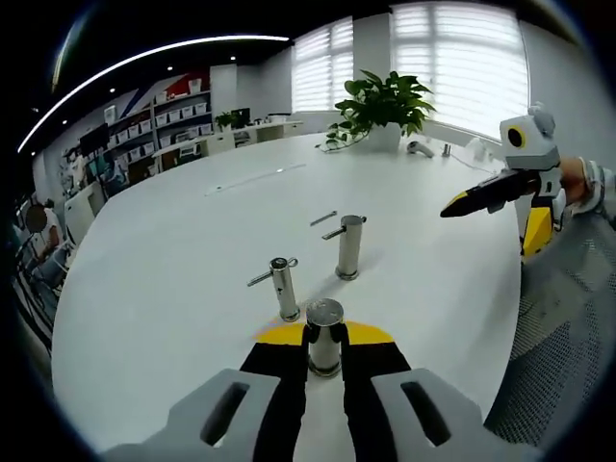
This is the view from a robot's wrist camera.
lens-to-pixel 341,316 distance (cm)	10.0
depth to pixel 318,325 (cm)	9.6
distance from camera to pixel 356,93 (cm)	73.5
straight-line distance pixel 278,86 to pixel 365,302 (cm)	506.2
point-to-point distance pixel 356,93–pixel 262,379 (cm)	97.3
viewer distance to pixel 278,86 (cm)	370.3
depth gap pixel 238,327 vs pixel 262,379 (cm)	10.3
